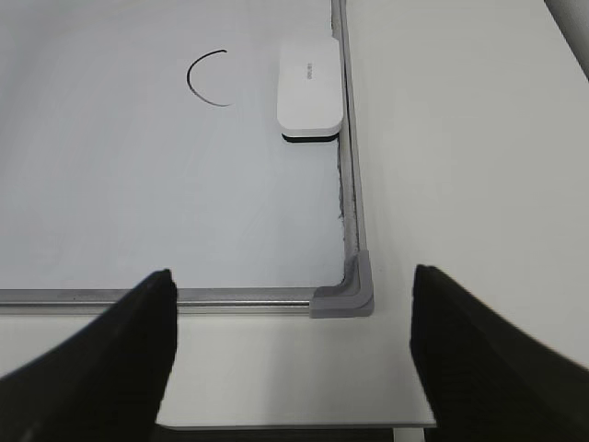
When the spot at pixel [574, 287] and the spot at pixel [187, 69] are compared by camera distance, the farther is the spot at pixel [187, 69].
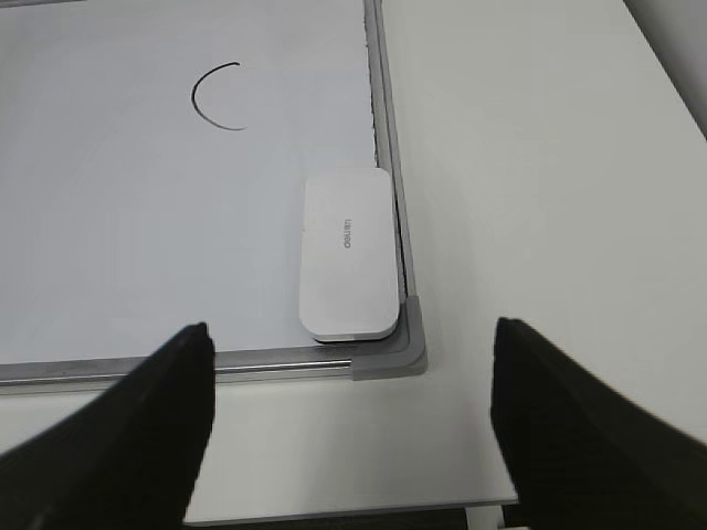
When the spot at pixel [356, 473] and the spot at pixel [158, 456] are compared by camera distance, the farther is the spot at pixel [356, 473].
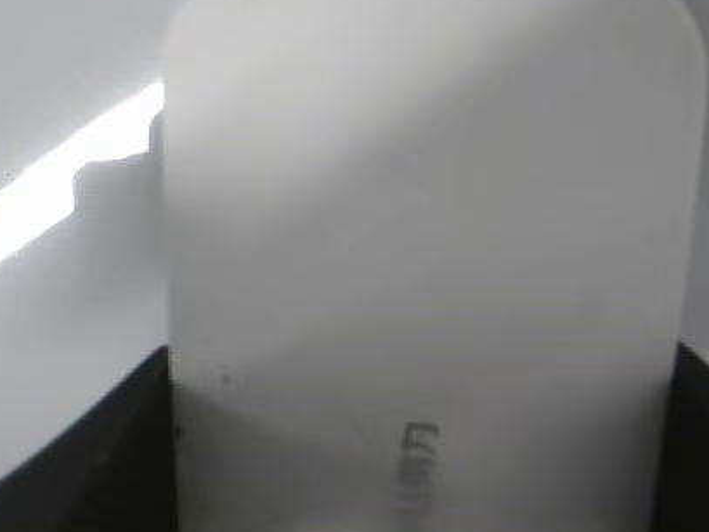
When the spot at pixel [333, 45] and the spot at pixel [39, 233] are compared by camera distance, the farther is the spot at pixel [39, 233].
